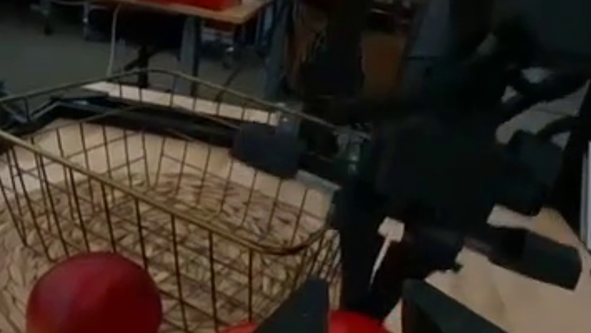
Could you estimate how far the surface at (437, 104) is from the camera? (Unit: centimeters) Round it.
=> 26
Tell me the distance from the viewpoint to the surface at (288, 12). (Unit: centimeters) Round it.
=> 246
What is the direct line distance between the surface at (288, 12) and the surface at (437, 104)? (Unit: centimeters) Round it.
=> 230
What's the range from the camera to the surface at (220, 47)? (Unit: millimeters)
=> 3582
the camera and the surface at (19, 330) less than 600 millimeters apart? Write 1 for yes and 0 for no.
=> 1
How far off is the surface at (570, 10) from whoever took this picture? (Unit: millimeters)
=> 196
